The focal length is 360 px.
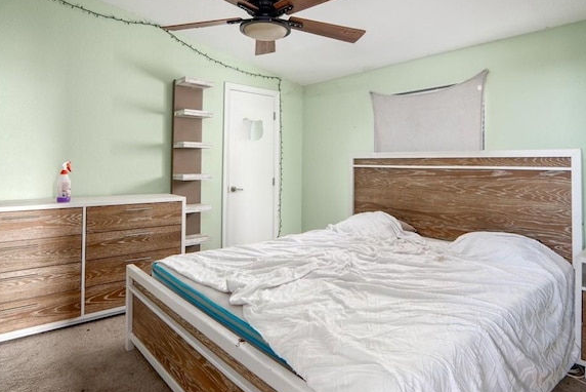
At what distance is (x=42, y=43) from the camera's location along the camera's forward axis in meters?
2.87

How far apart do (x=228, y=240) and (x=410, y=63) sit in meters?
2.64

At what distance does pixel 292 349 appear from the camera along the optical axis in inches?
47.5

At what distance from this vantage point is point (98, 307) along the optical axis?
2.81 m

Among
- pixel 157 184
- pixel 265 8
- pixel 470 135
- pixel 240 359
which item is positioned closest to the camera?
pixel 240 359

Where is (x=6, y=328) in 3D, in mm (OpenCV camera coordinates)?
(-1927, 894, 2445)

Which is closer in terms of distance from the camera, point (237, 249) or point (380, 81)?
point (237, 249)

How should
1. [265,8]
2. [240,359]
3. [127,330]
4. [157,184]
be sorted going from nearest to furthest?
1. [240,359]
2. [265,8]
3. [127,330]
4. [157,184]

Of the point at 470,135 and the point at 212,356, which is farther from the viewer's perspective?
the point at 470,135

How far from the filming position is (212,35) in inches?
139

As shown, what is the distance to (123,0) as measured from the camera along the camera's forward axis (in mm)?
3080

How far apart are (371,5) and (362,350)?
7.89 feet

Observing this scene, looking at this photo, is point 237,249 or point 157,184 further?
point 157,184

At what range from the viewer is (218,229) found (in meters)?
3.98

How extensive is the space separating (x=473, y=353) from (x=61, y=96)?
11.0 ft

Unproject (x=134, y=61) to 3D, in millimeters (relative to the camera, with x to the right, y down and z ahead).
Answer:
(-1463, -1247, 3339)

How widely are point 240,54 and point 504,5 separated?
254cm

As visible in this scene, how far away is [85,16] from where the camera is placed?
307 centimetres

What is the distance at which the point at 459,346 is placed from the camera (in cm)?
124

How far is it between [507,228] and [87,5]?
3872 millimetres

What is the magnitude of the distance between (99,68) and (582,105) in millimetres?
3768

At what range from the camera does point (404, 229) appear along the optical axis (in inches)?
128

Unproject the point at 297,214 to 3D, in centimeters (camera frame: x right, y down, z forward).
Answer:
(6, 25, 469)
